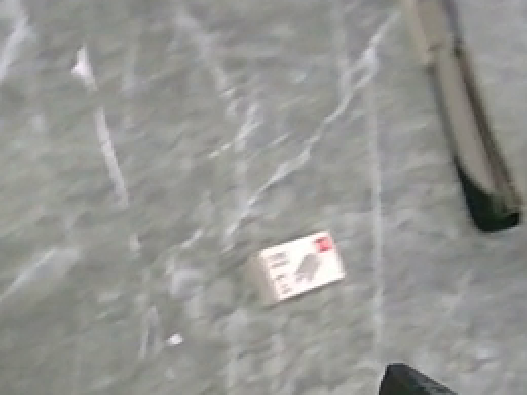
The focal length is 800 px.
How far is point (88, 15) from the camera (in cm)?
46.2
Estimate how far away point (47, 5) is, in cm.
45.0
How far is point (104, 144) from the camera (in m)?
0.439
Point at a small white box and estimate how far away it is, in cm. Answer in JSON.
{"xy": [292, 268], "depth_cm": 46.0}
